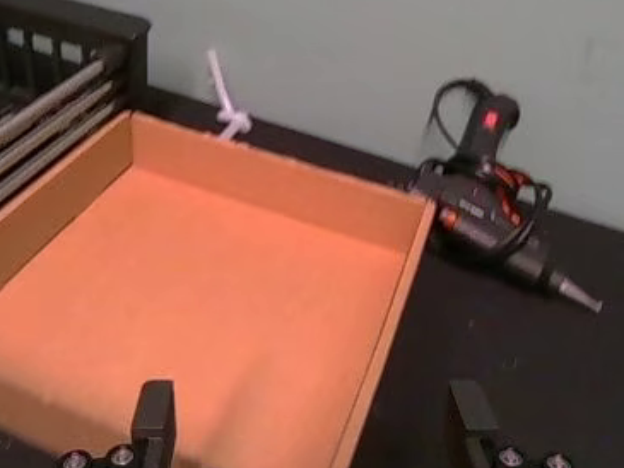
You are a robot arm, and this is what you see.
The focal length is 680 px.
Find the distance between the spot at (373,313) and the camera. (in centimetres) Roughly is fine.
approx. 36 cm
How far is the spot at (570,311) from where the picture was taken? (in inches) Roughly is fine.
approx. 15 in
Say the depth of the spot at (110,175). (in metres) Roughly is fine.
approx. 0.41 m
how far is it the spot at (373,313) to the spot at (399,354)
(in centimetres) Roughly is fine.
approx. 3 cm
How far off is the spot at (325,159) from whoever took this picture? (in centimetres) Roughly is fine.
approx. 47 cm
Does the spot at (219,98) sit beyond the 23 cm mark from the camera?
yes
